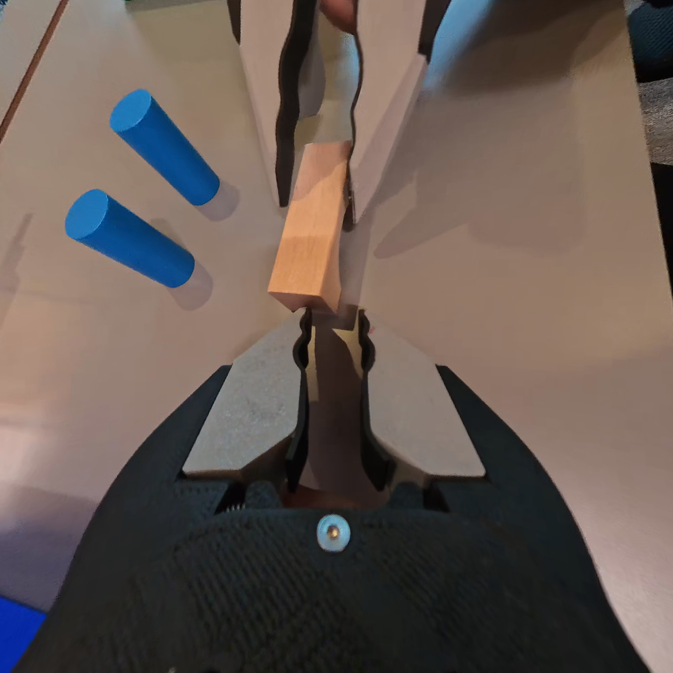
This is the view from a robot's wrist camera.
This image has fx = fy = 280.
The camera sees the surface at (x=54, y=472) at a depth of 7.3 in.
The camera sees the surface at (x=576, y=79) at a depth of 6.2 in.
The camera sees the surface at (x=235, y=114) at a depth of 9.0 in.
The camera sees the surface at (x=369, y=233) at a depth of 6.6 in.
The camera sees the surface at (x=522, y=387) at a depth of 5.0 in.
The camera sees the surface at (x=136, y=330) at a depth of 7.8 in.
